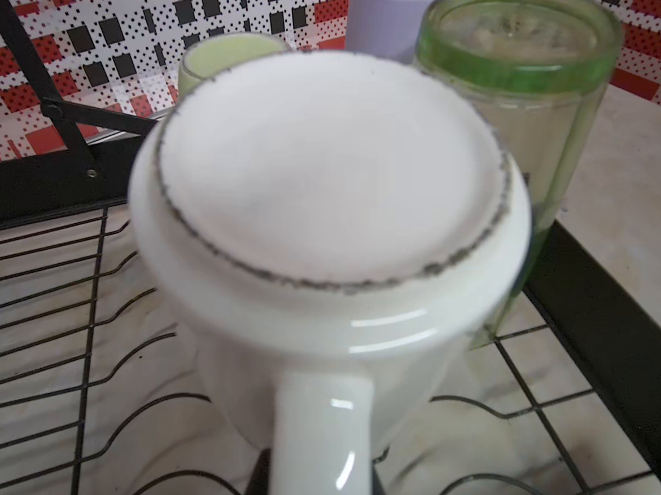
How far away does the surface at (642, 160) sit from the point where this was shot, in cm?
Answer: 35.7cm
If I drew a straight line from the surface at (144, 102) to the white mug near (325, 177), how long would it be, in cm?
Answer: 45.8cm
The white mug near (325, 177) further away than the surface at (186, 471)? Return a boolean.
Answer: false
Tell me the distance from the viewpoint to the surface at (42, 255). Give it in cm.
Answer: 25.8cm
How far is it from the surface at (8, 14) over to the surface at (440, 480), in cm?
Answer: 30.4cm
